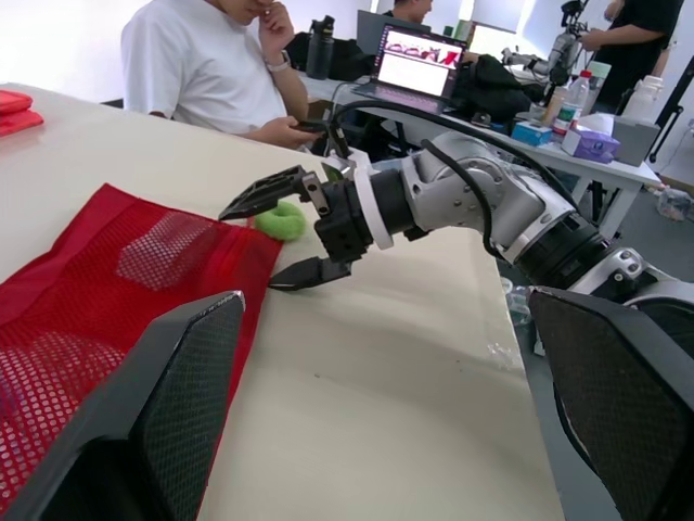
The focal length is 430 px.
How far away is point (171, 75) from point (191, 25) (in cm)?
13.3

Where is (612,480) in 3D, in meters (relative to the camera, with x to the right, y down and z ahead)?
(0.046, 0.038, 0.073)

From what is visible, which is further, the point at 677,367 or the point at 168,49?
the point at 168,49

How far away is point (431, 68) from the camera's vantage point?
1524 millimetres

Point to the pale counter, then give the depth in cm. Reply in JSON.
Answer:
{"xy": [380, 380], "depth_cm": 30.0}

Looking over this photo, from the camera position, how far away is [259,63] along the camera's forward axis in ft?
3.63

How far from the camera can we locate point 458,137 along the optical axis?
1.007 feet

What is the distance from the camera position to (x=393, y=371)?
0.31 meters

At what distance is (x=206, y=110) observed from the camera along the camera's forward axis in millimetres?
1003

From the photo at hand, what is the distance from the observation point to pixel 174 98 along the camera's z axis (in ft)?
2.91

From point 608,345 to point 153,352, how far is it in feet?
0.25

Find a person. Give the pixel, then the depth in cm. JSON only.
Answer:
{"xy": [213, 66], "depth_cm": 96.5}

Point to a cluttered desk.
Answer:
(622, 175)

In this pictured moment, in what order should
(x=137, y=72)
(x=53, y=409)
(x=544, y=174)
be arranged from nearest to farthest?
(x=53, y=409) → (x=544, y=174) → (x=137, y=72)

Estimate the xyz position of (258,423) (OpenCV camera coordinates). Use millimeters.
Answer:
(-53, 96, 251)

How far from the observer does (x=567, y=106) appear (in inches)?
53.20

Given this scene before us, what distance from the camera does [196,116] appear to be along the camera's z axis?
100.0 cm

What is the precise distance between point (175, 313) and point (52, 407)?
19.1 cm

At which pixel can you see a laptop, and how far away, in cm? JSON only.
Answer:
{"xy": [418, 60], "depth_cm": 152.3}

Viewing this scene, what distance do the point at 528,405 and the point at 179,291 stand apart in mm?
270

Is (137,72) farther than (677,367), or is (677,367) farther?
(137,72)
